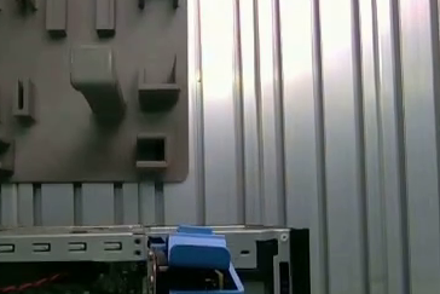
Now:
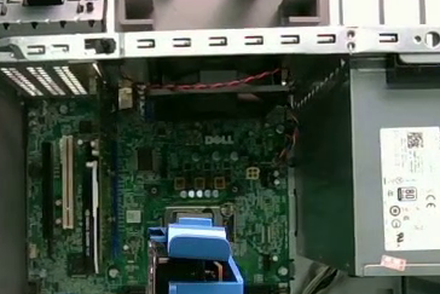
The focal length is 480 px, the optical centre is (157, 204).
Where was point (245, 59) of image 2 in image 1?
[37, 263]
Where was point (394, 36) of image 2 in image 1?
hidden
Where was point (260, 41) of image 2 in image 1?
[48, 248]
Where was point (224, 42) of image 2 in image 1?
[12, 249]
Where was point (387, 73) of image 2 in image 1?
hidden
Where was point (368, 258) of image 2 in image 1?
out of view
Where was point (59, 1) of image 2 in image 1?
out of view
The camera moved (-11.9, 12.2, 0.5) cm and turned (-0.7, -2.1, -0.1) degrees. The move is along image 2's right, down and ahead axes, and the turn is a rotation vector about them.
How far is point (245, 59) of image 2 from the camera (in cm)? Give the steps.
Same point in image 1: (37, 263)
Lens distortion: small
Without the rotation = (37, 263) rotated by (0.7, 2.1, 0.1) degrees = (56, 256)
Parallax in y = 256 - 59 = 197 px
Pixels from centre = 256 - 204 = 52 px
Depth = (focal length × move down - pixels from centre × move ahead) / parallax = (480 × 12.2 - 52 × 0.5) / 197 = (5856 - 26) / 197 = 5830 / 197 = 29.6 cm
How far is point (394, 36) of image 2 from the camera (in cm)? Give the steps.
Same point in image 1: hidden, so can't triangulate
Depth by eye ≈ 28.8 cm
